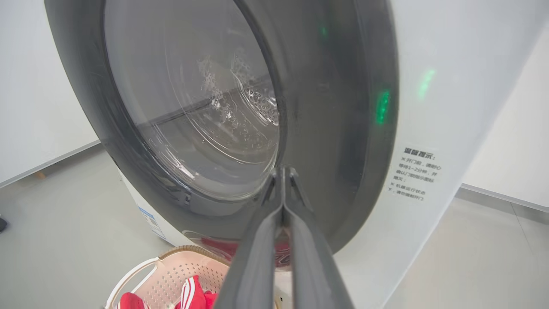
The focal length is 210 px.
Q: Can you tell how far the white warning sticker at (414, 174) is from the camera in cm? No need to be exact.
A: Approximately 14 centimetres.
Q: Estimate how far from the lens point (294, 128) is. Answer in cm. No need to be exact.
A: Estimated at 14 centimetres.
Q: Find the depth of point (80, 288). Answer in cm. No need to be exact.
A: It's roughly 47 centimetres from the lens.
Q: What's the z-distance of point (493, 236) from the camera in cm? No need to be exact.
A: It's roughly 64 centimetres from the lens.
Q: What's the z-distance of point (341, 149) from the camera in cm? No need to be exact.
A: That's 13 centimetres.
Q: If I'm looking through this camera, how far away is point (423, 165) in cm? No need to be exact.
A: 13 centimetres.
Q: depth from camera for point (422, 68)
Answer in cm. No need to be exact.
A: Estimated at 11 centimetres.
Q: Point (372, 227) — depth in cm? No need to be exact.
A: Somewhere near 17 centimetres.
